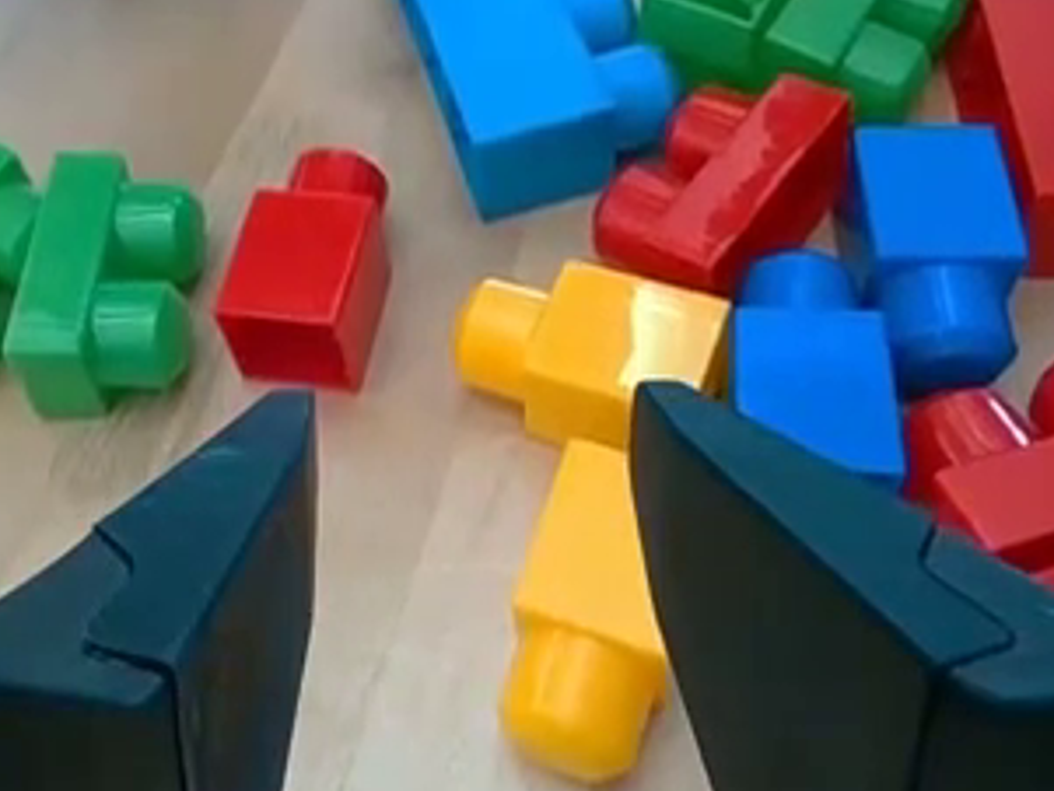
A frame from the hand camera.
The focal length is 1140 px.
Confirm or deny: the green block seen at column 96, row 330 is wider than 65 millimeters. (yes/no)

No

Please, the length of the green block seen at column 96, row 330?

67 millimeters.

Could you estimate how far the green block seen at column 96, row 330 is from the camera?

The camera is 275 millimeters from the green block seen at column 96, row 330.

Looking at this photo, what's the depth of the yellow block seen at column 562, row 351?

About 245 millimeters from the camera.

